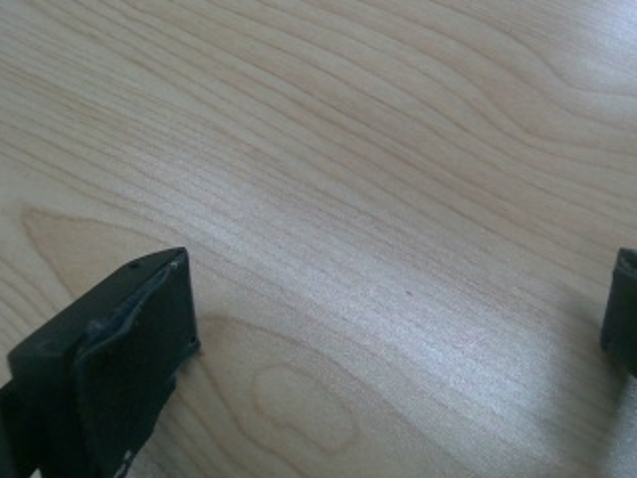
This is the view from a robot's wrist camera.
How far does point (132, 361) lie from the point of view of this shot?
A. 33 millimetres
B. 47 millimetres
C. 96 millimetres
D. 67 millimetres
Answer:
D
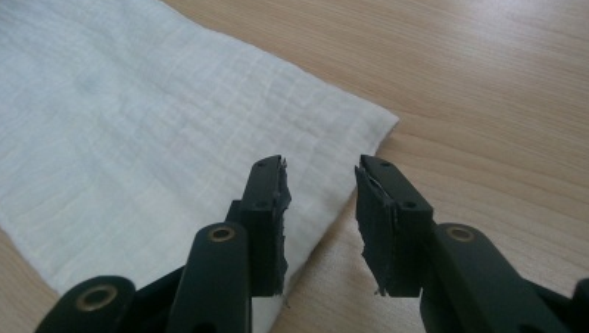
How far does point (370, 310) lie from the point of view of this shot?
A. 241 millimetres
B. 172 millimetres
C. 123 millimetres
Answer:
C
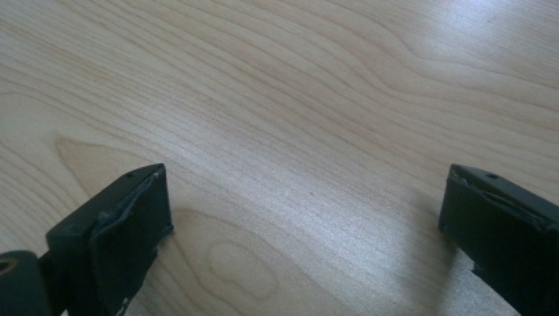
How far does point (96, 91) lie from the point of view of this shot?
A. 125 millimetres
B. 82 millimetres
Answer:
A
